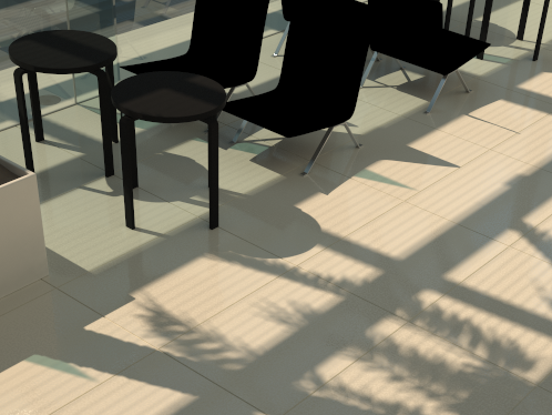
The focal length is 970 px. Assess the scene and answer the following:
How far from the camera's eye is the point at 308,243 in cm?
605

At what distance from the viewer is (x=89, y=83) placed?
749cm

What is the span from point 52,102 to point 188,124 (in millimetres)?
1024

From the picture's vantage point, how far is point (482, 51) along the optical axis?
29.2ft

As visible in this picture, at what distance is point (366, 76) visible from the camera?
27.1ft

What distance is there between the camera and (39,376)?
483cm

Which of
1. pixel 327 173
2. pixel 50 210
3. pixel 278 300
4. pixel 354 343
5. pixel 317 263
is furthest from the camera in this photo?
pixel 327 173

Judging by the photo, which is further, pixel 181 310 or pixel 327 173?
pixel 327 173

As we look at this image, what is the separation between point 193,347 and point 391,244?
5.30ft

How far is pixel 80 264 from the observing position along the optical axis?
5740 mm

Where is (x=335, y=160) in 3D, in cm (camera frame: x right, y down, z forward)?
(43, -33, 707)

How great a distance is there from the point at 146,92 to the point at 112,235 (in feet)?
2.90

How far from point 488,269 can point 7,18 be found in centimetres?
369

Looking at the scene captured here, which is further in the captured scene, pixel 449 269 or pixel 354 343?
pixel 449 269

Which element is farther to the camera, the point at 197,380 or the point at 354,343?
the point at 354,343

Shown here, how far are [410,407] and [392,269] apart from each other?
1281 millimetres

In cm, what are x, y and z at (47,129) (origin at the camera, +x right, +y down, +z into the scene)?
(-166, -55, 729)

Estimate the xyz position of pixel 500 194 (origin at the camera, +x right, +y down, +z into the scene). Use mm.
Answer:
(1558, -86, 6723)

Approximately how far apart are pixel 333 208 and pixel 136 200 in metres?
1.28

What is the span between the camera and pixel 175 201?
645 centimetres

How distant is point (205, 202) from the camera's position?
645 cm

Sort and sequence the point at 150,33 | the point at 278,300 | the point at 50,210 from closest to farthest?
1. the point at 278,300
2. the point at 50,210
3. the point at 150,33

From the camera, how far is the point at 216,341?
514cm
